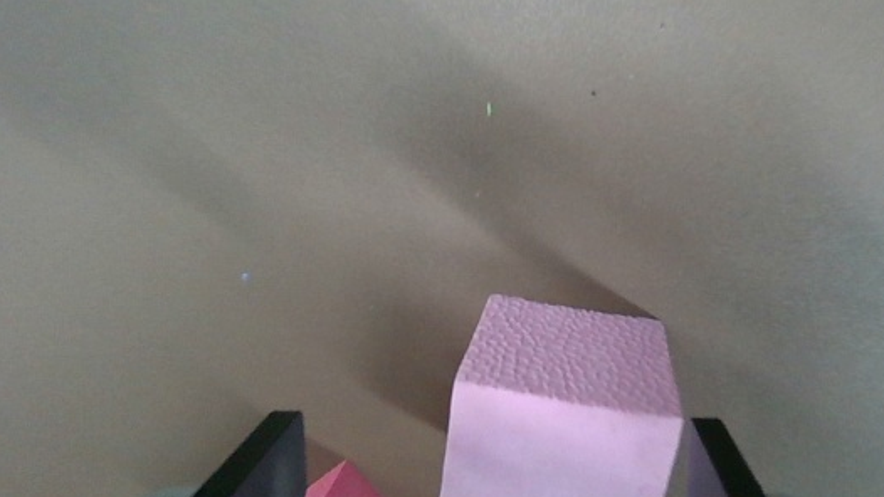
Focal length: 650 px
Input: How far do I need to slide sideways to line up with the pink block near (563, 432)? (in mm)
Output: right: 17mm
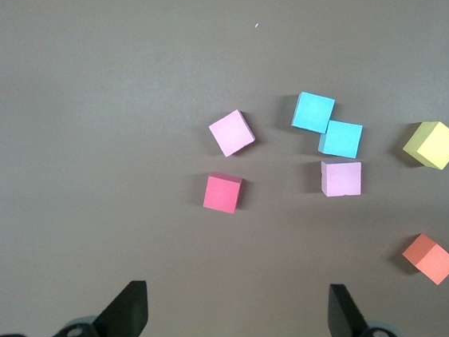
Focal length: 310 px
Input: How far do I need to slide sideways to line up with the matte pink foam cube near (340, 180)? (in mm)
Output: right: 160mm
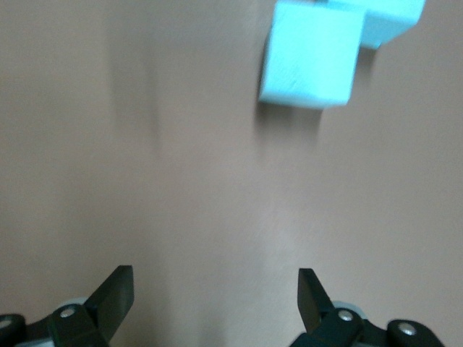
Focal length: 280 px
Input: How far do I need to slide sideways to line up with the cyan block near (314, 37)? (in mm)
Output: right: 64mm
